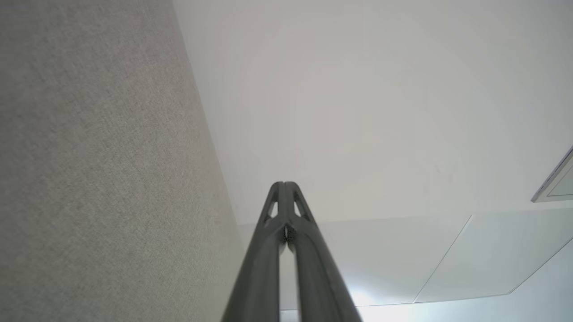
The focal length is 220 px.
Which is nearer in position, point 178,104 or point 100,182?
point 100,182

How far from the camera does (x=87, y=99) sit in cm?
15.3

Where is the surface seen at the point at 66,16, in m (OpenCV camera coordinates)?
(-0.147, -0.093, 0.138)

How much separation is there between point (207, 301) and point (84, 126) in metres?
0.298

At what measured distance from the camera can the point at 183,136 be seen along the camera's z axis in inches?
11.43

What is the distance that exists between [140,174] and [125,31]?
133mm

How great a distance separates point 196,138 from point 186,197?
0.304ft

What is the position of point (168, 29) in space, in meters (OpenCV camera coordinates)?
(-0.151, -0.162, 0.281)

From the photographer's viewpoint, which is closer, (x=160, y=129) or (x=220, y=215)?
(x=160, y=129)

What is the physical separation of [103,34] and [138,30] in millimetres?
54

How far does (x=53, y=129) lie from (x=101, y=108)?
4.0 cm

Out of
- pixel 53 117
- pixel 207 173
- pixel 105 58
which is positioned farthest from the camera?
pixel 207 173

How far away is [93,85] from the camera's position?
15.8 cm

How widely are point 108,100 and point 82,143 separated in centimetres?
4.2

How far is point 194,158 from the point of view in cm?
32.2

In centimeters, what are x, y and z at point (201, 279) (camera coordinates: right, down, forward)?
(-11.9, 17.9, 31.0)

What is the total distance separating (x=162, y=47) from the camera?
26.1cm

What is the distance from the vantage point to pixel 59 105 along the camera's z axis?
133 mm

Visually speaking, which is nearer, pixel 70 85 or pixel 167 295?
pixel 70 85

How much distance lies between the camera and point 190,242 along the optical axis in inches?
11.35

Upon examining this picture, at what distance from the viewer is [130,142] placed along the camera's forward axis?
19.3cm

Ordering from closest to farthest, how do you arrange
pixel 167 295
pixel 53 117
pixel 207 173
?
pixel 53 117 < pixel 167 295 < pixel 207 173

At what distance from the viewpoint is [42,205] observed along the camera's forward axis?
123 mm
